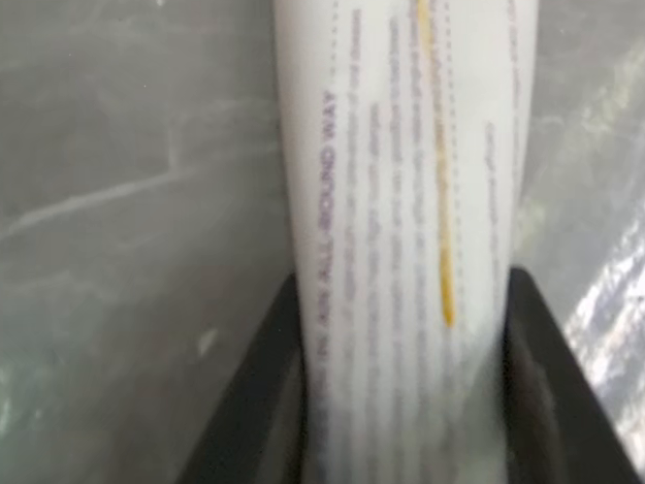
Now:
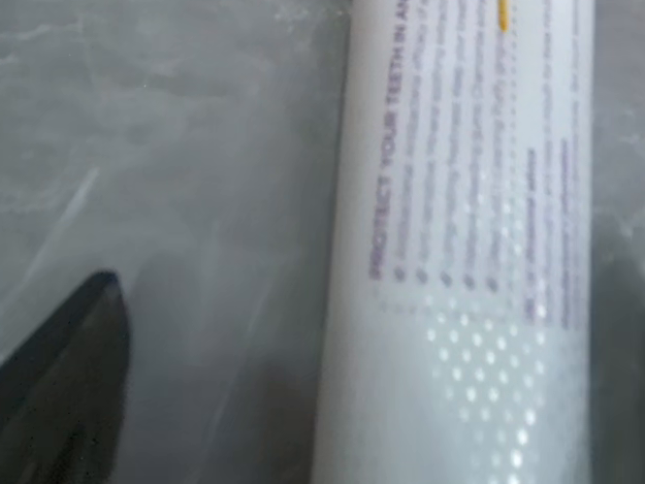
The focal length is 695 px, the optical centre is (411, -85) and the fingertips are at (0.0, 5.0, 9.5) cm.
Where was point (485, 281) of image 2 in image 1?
out of view
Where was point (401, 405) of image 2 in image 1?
out of view
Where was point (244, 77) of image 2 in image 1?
[74, 467]
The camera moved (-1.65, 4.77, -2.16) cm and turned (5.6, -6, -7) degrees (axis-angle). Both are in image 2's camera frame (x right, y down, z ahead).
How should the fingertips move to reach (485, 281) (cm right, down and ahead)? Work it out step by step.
Match in image 1: out of view, so can't triangulate
Estimated depth: about 9.4 cm
Right of the camera: about 1.0 cm
Down from the camera: about 4.7 cm
Offset = (right, down, depth) - fingertips = (1.0, 4.7, 9.4) - (0.0, 5.0, 9.5) = (1.0, -0.3, -0.1) cm
Would the fingertips close on that exact spot? yes
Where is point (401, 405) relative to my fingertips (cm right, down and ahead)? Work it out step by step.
Match in image 1: out of view, so can't triangulate
Estimated depth: about 8.9 cm
Right of the camera: about -0.1 cm
Down from the camera: about 5.9 cm
Offset = (right, down, depth) - fingertips = (-0.1, 5.9, 8.9) - (0.0, 5.0, 9.5) = (-0.1, 0.9, -0.6) cm
Would the fingertips close on that exact spot? yes
